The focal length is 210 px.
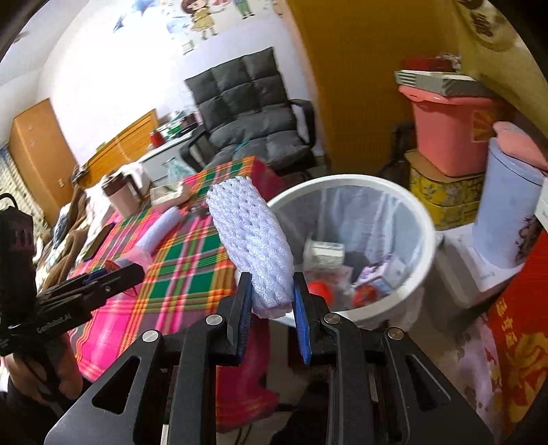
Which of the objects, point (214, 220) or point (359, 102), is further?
point (359, 102)

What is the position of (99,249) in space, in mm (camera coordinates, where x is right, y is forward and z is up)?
(-487, 460, -64)

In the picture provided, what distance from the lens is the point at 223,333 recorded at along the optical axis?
0.236 feet

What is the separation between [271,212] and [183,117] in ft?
3.72

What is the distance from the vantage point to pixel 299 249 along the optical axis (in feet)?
1.22

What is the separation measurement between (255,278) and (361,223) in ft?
0.89

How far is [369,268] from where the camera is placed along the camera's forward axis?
29.9 cm

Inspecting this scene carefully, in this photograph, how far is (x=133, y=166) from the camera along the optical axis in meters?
1.09

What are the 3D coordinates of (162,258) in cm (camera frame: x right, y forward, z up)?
(-17.8, 32.1, -5.3)

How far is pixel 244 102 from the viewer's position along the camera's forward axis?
31.85 inches

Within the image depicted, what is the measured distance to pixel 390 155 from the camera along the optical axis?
54.1cm

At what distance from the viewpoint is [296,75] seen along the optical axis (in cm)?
103.9

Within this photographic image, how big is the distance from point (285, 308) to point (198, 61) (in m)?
1.51

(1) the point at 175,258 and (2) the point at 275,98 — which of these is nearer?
(1) the point at 175,258

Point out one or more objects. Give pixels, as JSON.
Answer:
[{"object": "white foam net sleeve", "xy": [252, 240]}]

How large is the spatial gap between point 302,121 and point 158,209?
2.362 ft

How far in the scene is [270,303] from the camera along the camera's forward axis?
0.10 meters

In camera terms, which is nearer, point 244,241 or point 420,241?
point 244,241
